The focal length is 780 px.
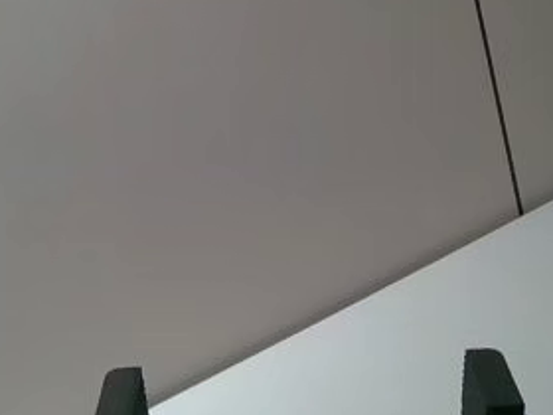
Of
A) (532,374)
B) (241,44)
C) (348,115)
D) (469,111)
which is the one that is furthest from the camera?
(469,111)

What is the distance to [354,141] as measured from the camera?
610 mm

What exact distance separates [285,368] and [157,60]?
23.9 centimetres

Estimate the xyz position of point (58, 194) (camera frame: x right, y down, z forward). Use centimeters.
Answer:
(-14.5, -0.9, 51.8)

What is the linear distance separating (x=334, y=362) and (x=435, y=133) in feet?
0.67

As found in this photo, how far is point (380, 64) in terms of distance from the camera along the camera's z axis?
1.975ft

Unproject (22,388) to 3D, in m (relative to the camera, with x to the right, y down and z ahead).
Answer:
(-0.173, 0.122, 0.543)

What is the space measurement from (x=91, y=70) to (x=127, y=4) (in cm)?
4.9

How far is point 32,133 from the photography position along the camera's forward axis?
500 mm

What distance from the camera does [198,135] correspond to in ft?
1.81

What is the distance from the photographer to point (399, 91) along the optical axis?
2.024ft

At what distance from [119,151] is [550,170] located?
0.40 metres

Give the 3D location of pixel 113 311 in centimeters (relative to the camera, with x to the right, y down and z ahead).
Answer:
(-11.5, 7.2, 55.7)

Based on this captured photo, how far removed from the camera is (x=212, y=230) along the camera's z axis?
57.5 cm

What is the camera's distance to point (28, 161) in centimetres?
50.4

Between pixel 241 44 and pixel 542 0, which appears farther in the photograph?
pixel 542 0

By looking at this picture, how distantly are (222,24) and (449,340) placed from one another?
27.2 centimetres

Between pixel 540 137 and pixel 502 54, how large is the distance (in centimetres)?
8.9

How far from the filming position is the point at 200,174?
0.56 meters

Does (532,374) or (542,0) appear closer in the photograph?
(532,374)

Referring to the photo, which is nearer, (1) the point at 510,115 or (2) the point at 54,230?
(2) the point at 54,230

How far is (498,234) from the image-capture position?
0.67 m

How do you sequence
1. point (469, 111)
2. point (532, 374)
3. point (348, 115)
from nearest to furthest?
point (532, 374) → point (348, 115) → point (469, 111)
